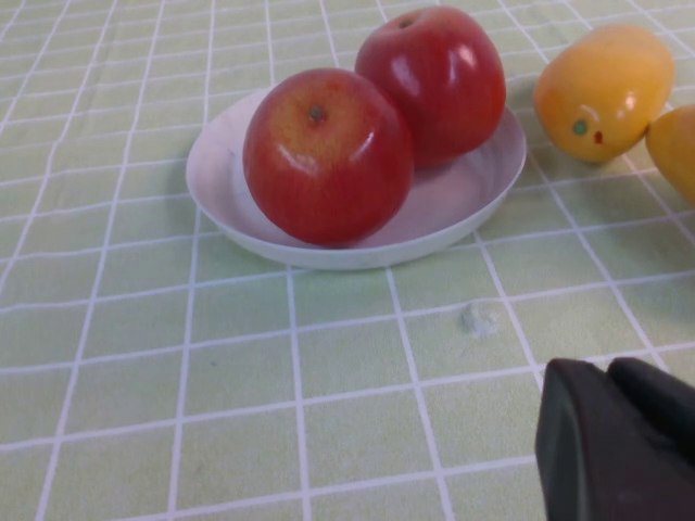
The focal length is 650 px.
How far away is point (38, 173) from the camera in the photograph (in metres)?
0.414

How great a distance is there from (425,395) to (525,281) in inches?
3.11

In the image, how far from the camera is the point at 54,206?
1.266ft

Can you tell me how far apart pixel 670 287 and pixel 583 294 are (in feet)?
0.122

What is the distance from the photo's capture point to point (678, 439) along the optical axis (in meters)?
0.084

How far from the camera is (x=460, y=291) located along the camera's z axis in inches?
11.90

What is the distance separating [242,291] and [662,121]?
21.9 cm

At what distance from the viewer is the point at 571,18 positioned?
1.646ft

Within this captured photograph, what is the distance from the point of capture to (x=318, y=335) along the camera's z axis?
29.1 cm

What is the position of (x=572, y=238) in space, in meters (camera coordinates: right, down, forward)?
(0.111, -0.015, 0.320)

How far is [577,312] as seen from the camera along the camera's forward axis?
286 mm

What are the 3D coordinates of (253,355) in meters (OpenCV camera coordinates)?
(-0.039, 0.038, 0.287)

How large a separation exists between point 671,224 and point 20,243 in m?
0.339

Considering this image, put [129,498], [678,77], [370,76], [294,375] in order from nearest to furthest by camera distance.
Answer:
[129,498] → [294,375] → [370,76] → [678,77]

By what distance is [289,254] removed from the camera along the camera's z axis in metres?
0.311

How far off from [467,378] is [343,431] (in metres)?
0.055

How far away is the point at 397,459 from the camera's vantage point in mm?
243

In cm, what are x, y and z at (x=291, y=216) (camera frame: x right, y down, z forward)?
(-2.3, -2.4, 29.2)

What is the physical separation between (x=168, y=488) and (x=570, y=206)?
234 millimetres

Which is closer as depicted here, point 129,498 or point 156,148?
point 129,498

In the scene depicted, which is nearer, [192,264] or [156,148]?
[192,264]

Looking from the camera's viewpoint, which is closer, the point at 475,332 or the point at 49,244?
the point at 475,332

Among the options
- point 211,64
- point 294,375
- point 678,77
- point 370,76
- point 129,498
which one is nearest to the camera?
point 129,498
